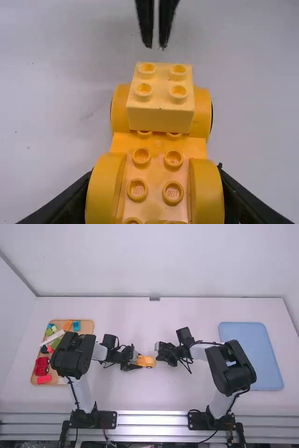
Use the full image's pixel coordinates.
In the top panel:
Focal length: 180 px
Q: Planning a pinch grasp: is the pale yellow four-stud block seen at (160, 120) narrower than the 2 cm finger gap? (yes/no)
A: No.
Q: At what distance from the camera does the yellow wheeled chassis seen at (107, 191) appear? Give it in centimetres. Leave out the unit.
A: 7.3
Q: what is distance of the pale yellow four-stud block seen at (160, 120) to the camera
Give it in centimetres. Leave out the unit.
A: 9.0
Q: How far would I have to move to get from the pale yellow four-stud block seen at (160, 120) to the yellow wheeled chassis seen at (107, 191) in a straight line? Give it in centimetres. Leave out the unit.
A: 3.9
